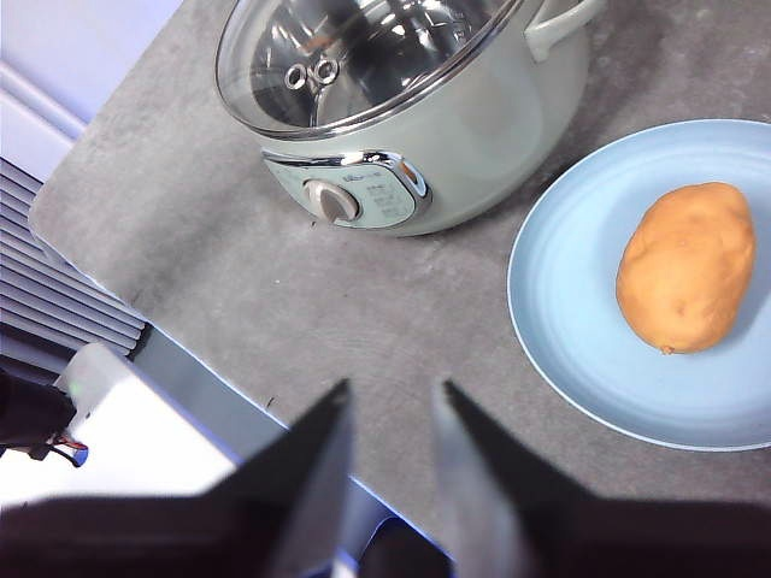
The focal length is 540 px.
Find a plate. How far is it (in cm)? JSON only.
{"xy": [566, 300], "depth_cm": 34.3}
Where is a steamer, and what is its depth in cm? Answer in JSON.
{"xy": [483, 133], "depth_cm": 32.5}
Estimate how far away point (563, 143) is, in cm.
40.0
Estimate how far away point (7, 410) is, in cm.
43.4
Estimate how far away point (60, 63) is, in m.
1.237
